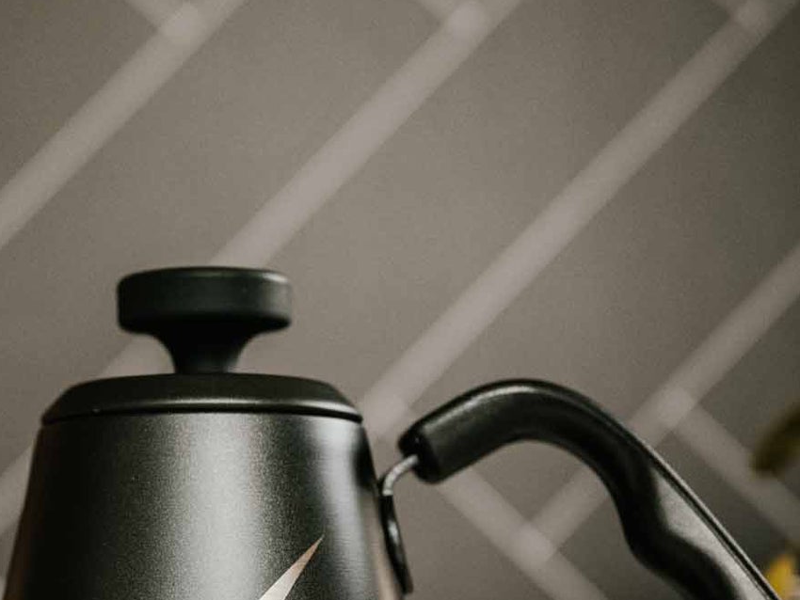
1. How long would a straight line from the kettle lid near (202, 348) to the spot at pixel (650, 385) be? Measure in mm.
roughly 377 mm
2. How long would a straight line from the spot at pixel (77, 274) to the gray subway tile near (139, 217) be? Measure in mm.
roughly 33 mm
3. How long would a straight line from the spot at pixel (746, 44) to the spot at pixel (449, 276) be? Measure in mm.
roughly 154 mm
